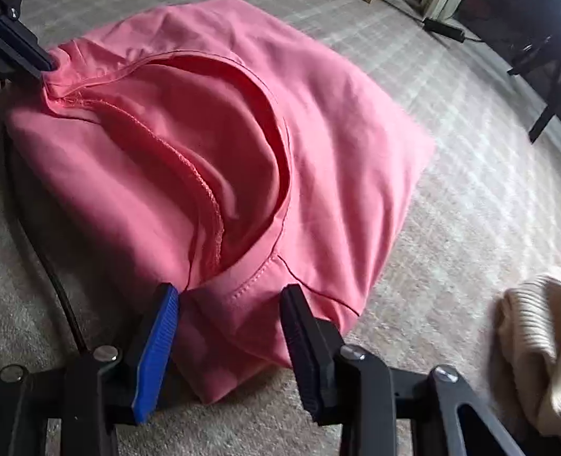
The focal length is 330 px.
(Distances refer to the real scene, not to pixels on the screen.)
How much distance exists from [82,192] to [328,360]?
11.5cm

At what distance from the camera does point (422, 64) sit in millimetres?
287

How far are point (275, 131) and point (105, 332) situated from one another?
4.47 inches

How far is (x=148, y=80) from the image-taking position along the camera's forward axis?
0.147 meters

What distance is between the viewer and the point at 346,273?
0.451ft

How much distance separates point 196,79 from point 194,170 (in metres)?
0.050

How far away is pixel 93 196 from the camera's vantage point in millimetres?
119

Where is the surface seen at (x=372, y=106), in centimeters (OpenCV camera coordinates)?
(5.6, -7.0, 17.7)

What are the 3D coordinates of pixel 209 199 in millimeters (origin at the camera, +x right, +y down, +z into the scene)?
(-29, -12, 133)

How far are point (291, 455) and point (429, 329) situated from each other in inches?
3.42

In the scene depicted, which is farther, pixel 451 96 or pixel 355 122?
pixel 451 96

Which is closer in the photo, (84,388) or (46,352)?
(84,388)

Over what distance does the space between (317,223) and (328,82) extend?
0.089 meters

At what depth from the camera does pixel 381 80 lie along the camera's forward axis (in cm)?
23.8

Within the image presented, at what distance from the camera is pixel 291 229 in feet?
0.447

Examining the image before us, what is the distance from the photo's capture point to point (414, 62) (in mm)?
283

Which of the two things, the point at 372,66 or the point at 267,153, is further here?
the point at 372,66

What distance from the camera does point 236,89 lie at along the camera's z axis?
5.73 inches

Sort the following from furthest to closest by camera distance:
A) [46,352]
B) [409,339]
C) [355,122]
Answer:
[355,122], [409,339], [46,352]

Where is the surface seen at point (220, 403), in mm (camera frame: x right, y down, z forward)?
(-21, 68, 111)

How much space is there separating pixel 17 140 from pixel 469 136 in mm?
329

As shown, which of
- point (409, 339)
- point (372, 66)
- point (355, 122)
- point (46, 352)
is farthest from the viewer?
point (372, 66)

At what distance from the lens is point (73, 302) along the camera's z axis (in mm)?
111
